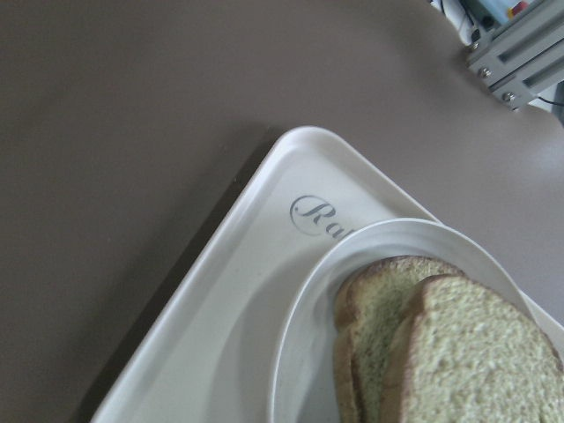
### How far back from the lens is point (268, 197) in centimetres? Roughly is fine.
21 cm

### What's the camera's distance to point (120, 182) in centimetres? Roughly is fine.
18 cm

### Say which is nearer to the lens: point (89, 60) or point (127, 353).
Point (127, 353)

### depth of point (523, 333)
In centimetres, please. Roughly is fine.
17 cm

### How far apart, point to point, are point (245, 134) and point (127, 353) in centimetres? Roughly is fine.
12 cm

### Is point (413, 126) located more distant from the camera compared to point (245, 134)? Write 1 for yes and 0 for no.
1

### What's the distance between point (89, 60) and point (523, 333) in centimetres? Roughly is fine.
23 cm

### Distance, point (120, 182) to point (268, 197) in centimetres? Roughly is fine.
7 cm

